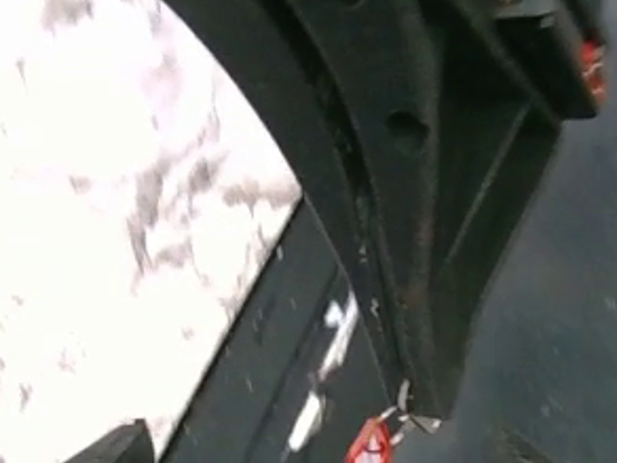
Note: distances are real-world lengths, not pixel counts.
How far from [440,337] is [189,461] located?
0.311m

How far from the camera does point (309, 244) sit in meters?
0.568

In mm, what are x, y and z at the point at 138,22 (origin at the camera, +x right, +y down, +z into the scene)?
(-118, -144, 610)

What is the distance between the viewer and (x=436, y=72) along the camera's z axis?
0.517 feet

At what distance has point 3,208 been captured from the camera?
508 millimetres

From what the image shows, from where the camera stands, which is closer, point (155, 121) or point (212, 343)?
point (212, 343)

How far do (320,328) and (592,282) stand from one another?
0.779 feet

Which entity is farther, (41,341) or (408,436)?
(408,436)

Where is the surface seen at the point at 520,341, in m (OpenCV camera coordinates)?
(0.154, 0.079, 0.587)

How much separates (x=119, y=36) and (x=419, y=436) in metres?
0.341

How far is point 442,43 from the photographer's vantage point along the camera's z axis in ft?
0.535

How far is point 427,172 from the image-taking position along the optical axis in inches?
6.57

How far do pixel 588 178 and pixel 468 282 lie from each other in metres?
0.525

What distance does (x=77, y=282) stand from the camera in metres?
0.500

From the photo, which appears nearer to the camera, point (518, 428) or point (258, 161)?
point (518, 428)

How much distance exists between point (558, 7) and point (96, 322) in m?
0.378

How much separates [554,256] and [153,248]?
30.8 centimetres

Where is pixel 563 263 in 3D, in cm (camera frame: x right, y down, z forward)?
(19.8, 2.5, 63.5)

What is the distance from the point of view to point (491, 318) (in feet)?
1.928

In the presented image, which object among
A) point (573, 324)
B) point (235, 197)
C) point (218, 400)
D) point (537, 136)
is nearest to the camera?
point (537, 136)

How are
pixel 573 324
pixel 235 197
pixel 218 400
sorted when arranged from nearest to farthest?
pixel 218 400, pixel 235 197, pixel 573 324

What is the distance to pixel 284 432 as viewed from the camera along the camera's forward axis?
0.496m

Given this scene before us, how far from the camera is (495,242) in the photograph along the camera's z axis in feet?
0.687
